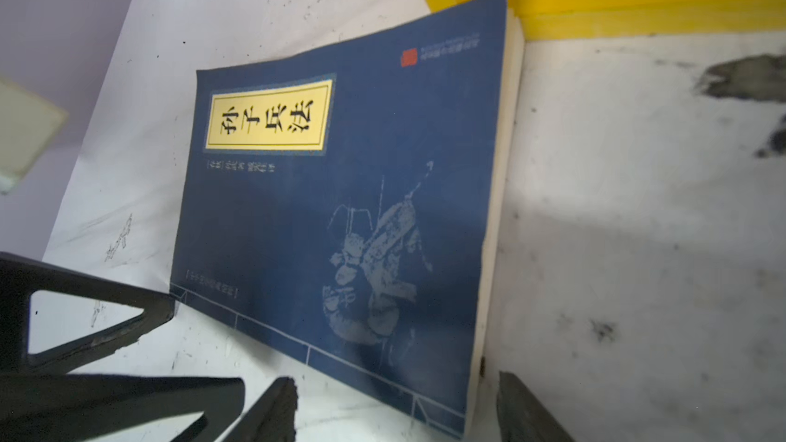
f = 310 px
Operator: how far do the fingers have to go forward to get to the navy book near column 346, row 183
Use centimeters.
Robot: 6 cm.
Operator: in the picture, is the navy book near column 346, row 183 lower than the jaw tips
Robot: No.
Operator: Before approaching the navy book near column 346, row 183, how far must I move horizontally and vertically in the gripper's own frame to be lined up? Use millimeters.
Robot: Left 17 mm, up 39 mm.
